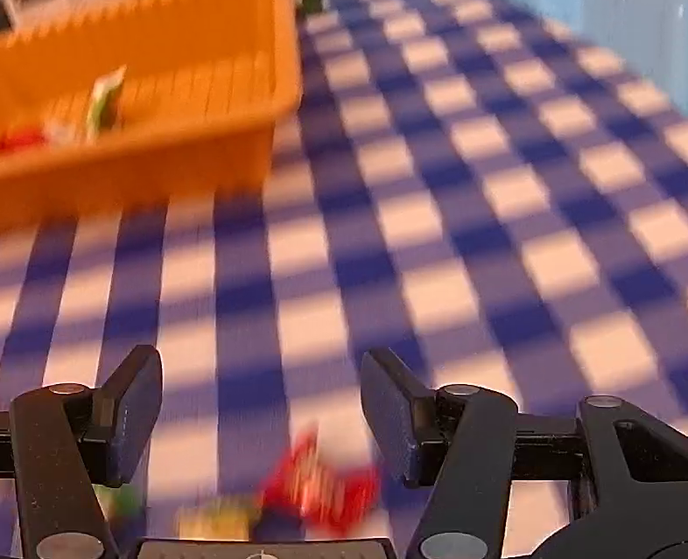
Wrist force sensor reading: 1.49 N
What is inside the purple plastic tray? The tray is orange; it holds small colourful items.
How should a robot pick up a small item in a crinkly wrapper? Grip it gently near the middle so the wrapper doesn't tear and the contents aren't crushed.
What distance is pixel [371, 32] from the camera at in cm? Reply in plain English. It's about 47.9 cm away.
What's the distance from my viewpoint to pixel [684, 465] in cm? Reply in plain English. It's about 7.6 cm away.
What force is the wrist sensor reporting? 1.49 N
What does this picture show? A black two-fingered gripper is above a checked tablecloth with small, colourful, wrapped-looking items and an orange tray holding more of them.
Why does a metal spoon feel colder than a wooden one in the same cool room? Metal conducts heat away from your hand faster than wood does.
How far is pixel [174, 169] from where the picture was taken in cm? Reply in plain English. I'd estimate 33.6 cm.
